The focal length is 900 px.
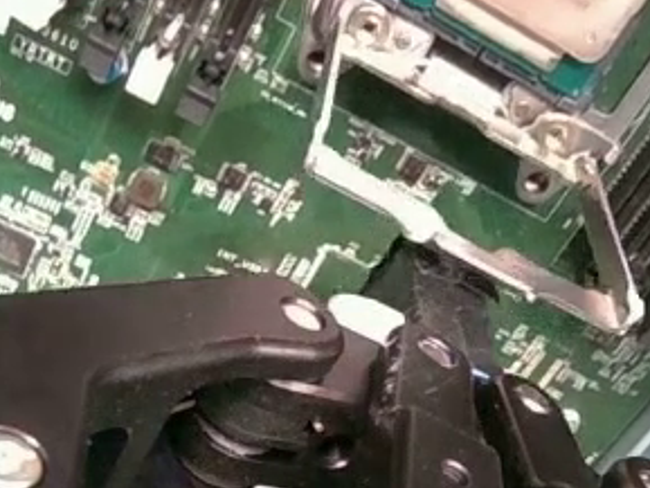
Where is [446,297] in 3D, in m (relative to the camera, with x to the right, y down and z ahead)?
(0.020, 0.009, 0.147)

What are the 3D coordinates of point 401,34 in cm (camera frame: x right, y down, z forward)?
(1.6, -4.2, 18.6)

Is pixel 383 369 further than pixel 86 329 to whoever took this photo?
Yes

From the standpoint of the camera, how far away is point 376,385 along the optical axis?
0.11 m

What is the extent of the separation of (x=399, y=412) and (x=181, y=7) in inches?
4.52

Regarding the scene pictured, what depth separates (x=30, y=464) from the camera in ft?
0.23

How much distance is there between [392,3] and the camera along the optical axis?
18.3cm

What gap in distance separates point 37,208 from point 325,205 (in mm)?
66

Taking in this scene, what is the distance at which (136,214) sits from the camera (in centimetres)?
21.1

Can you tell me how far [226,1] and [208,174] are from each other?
0.04 metres

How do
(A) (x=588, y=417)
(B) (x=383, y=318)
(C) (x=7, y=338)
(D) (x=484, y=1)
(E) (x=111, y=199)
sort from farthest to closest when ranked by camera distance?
(A) (x=588, y=417) → (E) (x=111, y=199) → (D) (x=484, y=1) → (B) (x=383, y=318) → (C) (x=7, y=338)

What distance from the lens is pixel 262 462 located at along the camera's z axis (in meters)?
0.11

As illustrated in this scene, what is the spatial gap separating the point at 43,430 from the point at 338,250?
0.468 ft

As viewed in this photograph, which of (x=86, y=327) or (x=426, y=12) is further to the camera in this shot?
(x=426, y=12)

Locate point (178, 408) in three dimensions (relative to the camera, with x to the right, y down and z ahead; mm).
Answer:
(-18, 20, 108)

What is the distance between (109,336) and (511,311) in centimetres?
14.5

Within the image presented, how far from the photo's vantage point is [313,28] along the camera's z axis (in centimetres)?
18.8

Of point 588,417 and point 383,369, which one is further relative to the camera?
point 588,417

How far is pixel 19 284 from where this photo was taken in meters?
0.22

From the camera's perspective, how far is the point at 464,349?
0.13 metres

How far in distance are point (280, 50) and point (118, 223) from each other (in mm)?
56

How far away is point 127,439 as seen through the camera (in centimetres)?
9.3

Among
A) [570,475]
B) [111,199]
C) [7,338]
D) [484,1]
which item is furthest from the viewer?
[111,199]
